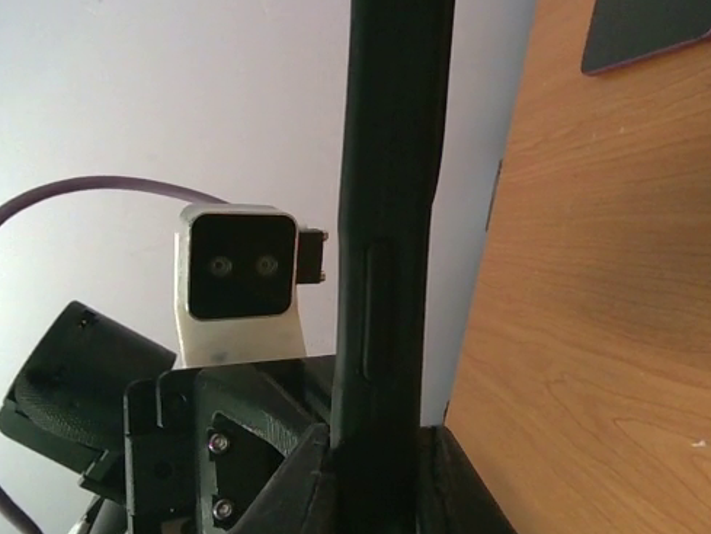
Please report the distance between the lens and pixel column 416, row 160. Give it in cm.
6.5cm.

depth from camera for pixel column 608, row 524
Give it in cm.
32.1cm.

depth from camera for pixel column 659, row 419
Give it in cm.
29.8cm.

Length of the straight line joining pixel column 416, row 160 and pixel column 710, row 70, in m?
0.323m.

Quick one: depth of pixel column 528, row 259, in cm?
49.0cm.

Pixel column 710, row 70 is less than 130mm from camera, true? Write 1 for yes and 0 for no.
0

